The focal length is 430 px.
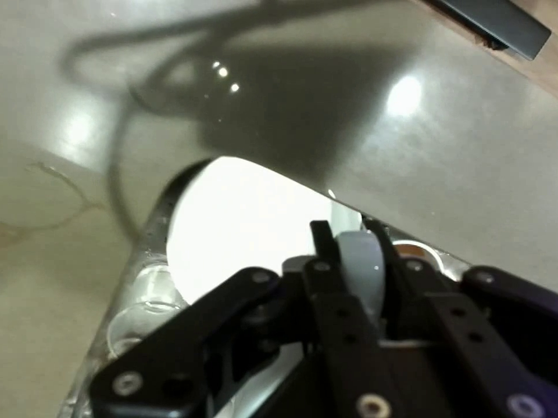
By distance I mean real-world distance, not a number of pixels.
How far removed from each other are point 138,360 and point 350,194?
0.487 ft

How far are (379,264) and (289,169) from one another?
0.272ft

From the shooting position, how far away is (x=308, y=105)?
19.6cm

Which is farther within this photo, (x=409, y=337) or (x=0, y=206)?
(x=0, y=206)

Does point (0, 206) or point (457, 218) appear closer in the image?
point (0, 206)

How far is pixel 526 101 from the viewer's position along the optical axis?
0.21 metres

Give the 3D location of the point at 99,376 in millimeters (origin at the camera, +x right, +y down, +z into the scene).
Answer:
(-36, 34, 85)

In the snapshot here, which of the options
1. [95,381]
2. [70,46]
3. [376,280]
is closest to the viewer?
[95,381]

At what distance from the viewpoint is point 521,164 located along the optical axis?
0.22 meters

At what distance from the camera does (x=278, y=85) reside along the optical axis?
0.627ft

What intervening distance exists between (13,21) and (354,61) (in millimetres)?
142

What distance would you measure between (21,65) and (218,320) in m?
0.15

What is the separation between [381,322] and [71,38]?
0.16 m

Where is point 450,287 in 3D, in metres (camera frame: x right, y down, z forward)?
(0.048, 0.022, 0.121)

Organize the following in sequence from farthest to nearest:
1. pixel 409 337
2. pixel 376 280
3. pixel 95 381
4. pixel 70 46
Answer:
1. pixel 70 46
2. pixel 376 280
3. pixel 409 337
4. pixel 95 381

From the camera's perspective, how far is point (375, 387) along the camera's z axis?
7.3 cm

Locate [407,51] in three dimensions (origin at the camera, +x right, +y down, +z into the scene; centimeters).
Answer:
(5.8, -7.1, 19.3)

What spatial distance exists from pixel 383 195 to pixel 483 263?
0.247 ft

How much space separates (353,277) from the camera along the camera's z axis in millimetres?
134

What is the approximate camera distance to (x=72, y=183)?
19.6cm

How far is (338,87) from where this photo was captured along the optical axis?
19.5 cm

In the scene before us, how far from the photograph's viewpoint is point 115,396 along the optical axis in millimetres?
79

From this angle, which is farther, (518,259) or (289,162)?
(518,259)
